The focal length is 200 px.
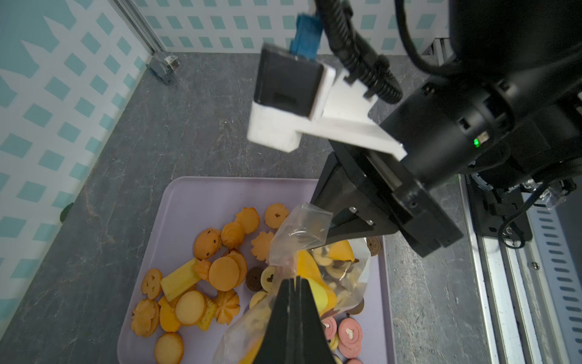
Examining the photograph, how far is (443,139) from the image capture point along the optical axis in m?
0.12

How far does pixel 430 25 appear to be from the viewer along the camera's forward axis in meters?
0.44

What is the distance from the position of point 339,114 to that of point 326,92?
0.060 ft

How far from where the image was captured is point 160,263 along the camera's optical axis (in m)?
0.33

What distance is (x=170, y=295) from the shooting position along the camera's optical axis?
0.29 meters

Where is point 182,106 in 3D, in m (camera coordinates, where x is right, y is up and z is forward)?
(-0.255, 0.149, 0.466)

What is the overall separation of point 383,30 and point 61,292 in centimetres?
77.1

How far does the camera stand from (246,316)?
14.0 cm

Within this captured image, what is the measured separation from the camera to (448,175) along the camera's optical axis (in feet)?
0.41

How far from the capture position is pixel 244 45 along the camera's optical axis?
21.45 inches

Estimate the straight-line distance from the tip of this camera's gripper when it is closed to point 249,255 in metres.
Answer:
0.25

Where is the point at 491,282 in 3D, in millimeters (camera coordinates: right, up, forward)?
(279, -141, 287)

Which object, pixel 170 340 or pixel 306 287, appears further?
pixel 170 340

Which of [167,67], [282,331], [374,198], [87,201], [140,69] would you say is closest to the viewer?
[282,331]

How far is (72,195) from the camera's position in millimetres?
429

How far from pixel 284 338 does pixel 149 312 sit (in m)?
0.34

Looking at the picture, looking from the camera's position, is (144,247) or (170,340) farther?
(144,247)

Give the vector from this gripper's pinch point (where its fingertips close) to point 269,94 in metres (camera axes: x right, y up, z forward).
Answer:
(-0.012, 0.088, 0.005)

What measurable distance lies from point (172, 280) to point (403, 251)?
349mm

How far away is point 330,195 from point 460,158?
80 millimetres

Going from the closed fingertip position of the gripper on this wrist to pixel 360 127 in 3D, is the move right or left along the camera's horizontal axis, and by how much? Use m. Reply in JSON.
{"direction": "right", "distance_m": 0.038}

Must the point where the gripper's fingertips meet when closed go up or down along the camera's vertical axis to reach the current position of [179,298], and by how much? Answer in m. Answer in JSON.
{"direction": "down", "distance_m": 0.114}

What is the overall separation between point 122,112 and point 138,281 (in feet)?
1.34

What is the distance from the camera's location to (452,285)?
0.29 metres

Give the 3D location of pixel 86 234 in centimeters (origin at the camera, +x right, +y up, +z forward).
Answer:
(-37.6, -10.0, 36.9)

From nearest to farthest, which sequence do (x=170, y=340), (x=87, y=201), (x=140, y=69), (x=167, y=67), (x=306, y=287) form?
(x=306, y=287) → (x=170, y=340) → (x=87, y=201) → (x=167, y=67) → (x=140, y=69)
